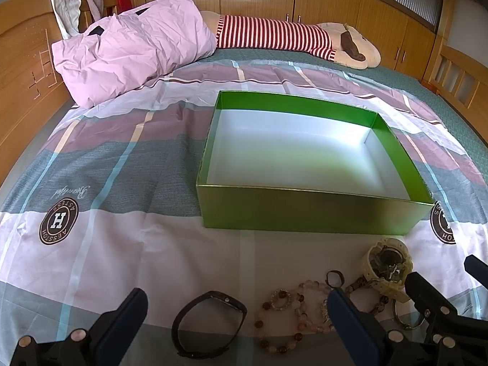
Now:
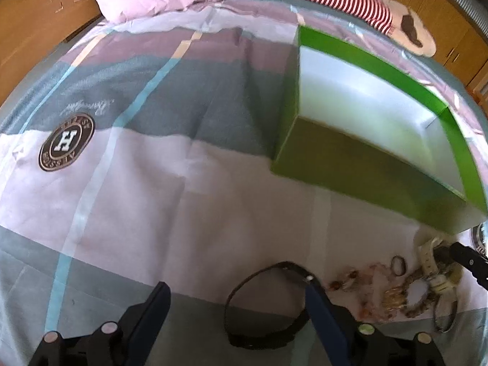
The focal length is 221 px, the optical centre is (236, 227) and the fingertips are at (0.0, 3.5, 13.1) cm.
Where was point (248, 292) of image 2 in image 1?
[193, 319]
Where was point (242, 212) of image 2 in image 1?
[185, 261]
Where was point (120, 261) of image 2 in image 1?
[104, 304]
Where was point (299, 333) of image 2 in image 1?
[240, 346]
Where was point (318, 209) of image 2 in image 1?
[244, 249]
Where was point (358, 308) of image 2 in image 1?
[295, 322]
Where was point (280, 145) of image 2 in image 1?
[202, 206]
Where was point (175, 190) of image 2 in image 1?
[137, 252]
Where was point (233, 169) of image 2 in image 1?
[175, 230]
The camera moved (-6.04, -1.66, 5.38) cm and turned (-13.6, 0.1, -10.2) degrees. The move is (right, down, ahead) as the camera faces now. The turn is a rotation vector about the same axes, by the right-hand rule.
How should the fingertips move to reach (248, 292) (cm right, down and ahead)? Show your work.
Match in image 1: (193, 319)
Lens distortion: too large to triangulate
Estimated depth ≈ 15.4 cm
Right of the camera ≈ 0.9 cm
Down from the camera ≈ 4.7 cm
Offset = (right, down, depth) - fingertips = (0.9, 4.7, 15.4) - (0.0, 3.5, 13.1) = (0.9, 1.2, 2.3) cm
Would the fingertips close on that exact spot? no
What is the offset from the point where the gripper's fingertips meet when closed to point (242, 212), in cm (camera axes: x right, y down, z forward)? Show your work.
Match in image 1: (185, 261)
Lens distortion: small
Corrected for the turn = (185, 261) rotated by (13.6, -0.1, 10.2) degrees = (184, 199)
Shift in x = 184 - 242 = -58 px
Pixels from centre = 184 - 236 = -52 px
Depth = (focal length × move right - pixels from centre × move ahead) / shift = (221 × (-6.04) - (-52) × 5.38) / (-58) = (-1334.84 - (-279.76)) / (-58) = -1055.08 / (-58) = 18.2 cm
Right of the camera = (x - centre x) × depth / focal length = (242 - 236) × 18.2 / 221 = 0.5 cm
Down from the camera = (y - centre y) × depth / focal length = (212 - 227) × 18.2 / 221 = -1.2 cm
Offset = (right, down, depth) - fingertips = (0.5, -1.2, 18.2) - (0.0, 3.5, 13.1) = (0.5, -4.7, 5.1) cm
Would the fingertips close on that exact spot? no
